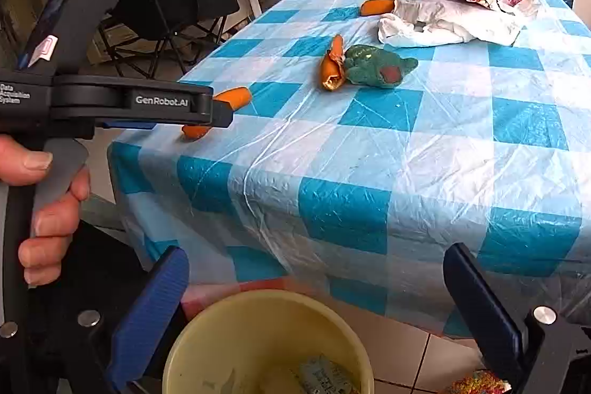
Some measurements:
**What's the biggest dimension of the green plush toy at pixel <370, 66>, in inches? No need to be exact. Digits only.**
2

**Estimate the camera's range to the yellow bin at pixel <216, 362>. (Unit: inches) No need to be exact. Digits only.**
13

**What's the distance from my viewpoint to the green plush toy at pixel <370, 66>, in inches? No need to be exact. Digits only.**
10

